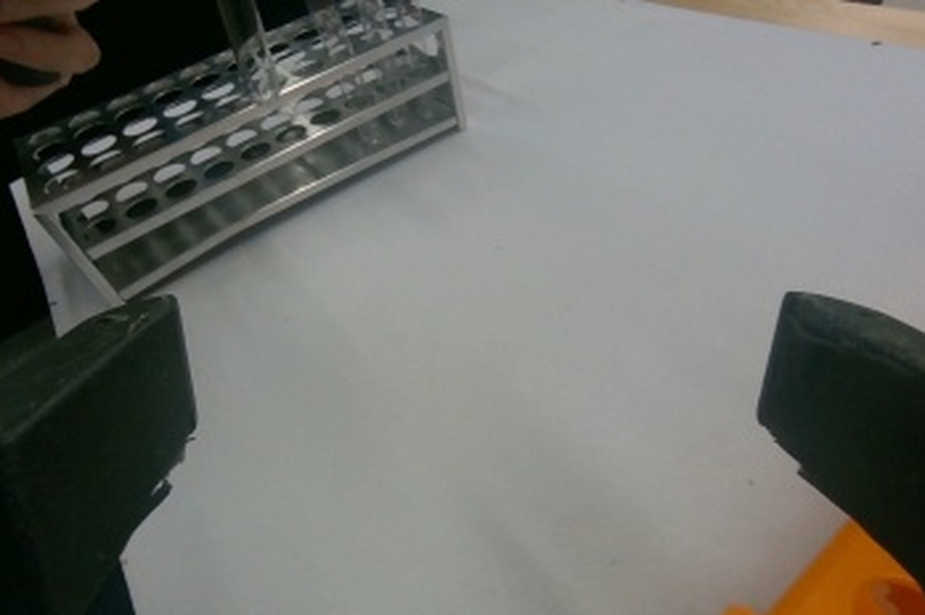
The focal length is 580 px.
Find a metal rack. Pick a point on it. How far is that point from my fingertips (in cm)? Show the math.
Where the fingertips would meet: pixel (479, 351), depth ≈ 11.2 cm
Metal rack: pixel (170, 189), depth ≈ 32.1 cm
Forward = object depth − fingertip depth = 32.1 − 11.2 = 20.9 cm
Right of the fingertips ≈ -15.5 cm
Down from the fingertips ≈ -7.8 cm
Total distance = √(forward² + right² + down²) = √(20.9² + (-15.5)² + (-7.8)²) = 27.2 cm
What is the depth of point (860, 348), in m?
0.068
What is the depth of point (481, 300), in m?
0.271
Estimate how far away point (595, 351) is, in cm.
23.8
